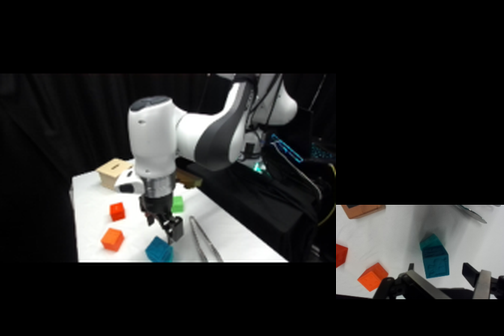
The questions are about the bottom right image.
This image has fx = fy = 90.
How wide is the blue cube at column 434, row 259, for grasping purposes?
5.1 cm
What's the straight distance from the blue cube at column 434, row 259 over to the wooden block at column 363, row 210?
20.3 cm
